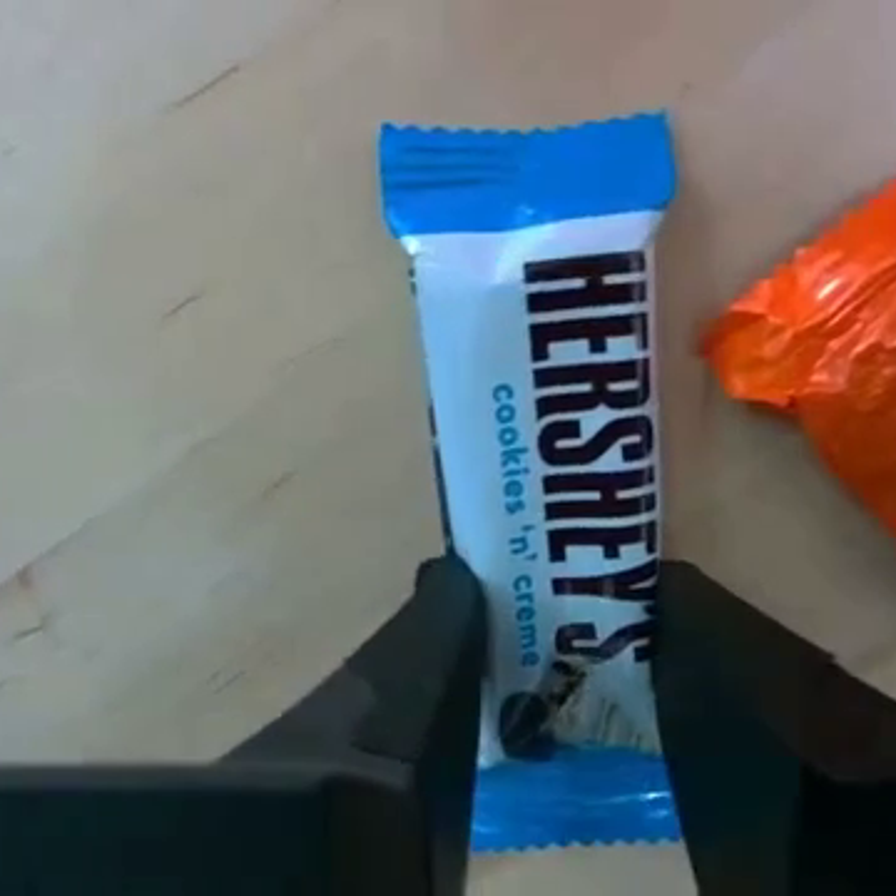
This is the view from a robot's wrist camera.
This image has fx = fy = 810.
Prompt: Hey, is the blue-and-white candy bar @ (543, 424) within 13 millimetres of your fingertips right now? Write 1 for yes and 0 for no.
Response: 0

